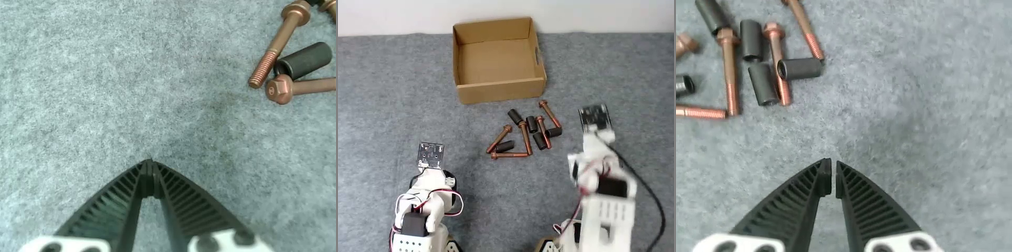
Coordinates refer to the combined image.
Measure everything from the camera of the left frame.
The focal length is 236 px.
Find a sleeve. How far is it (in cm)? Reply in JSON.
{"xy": [304, 61], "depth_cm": 16.2}
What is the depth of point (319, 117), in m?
0.17
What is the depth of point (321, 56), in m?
0.16
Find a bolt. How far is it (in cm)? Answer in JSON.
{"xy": [278, 45], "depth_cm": 17.4}
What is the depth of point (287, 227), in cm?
14.7
